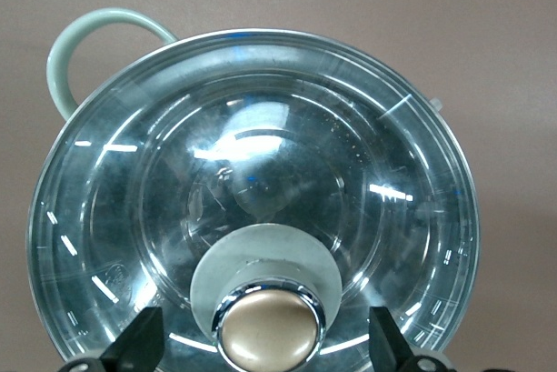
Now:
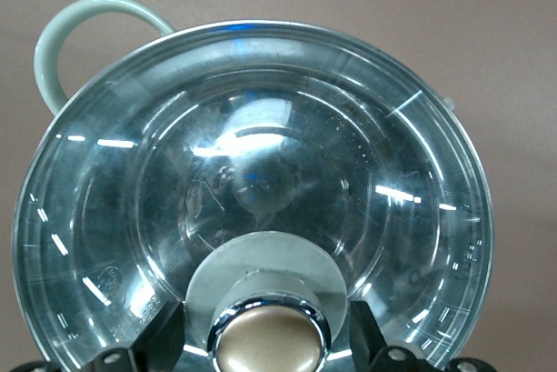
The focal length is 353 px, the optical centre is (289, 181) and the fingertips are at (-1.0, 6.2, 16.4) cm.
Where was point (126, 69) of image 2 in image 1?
[130, 77]
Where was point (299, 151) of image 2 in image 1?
[296, 152]
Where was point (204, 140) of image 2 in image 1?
[207, 140]
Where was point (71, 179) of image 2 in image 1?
[80, 180]
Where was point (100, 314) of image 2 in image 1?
[108, 310]
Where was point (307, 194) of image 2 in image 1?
[305, 193]
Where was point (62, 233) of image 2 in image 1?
[71, 234]
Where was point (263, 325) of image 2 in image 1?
[263, 308]
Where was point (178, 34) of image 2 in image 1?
[179, 43]
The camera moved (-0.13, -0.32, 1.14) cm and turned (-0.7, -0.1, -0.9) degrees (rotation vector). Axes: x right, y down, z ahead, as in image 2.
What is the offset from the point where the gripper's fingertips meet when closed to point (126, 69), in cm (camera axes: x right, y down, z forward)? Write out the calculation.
In image 1: (130, 77)
Lens distortion: small
Without the rotation = (130, 77) rotated by (0.7, 0.1, 0.9) degrees = (132, 70)
Parallax in x = 132 - 126 = 6 px, too small to triangulate
Estimated depth ≈ 15.4 cm
Right of the camera = (x - centre x) × depth / focal length = (126 - 289) × 15.4 / 353 = -7.1 cm
Down from the camera = (y - centre y) × depth / focal length = (69 - 181) × 15.4 / 353 = -4.9 cm
Offset = (right, down, depth) - fingertips = (-7.1, -4.9, 15.4) - (-1.0, 6.2, 16.4) = (-6.1, -11.1, -1.0) cm
If I closed now, would that point be between the fingertips? no
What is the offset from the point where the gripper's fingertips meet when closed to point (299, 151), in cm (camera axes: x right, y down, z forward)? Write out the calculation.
In image 1: (296, 152)
Lens distortion: small
Without the rotation = (296, 152) rotated by (0.7, 0.1, 0.9) degrees = (297, 148)
Parallax in y = 148 - 151 = -3 px, too small to triangulate
Estimated depth ≈ 20.5 cm
Right of the camera = (x - centre x) × depth / focal length = (299 - 289) × 20.5 / 353 = 0.6 cm
Down from the camera = (y - centre y) × depth / focal length = (151 - 181) × 20.5 / 353 = -1.7 cm
Offset = (right, down, depth) - fingertips = (0.6, -1.7, 20.5) - (-1.0, 6.2, 16.4) = (1.6, -7.9, 4.1) cm
If I closed now, would that point be between the fingertips? no
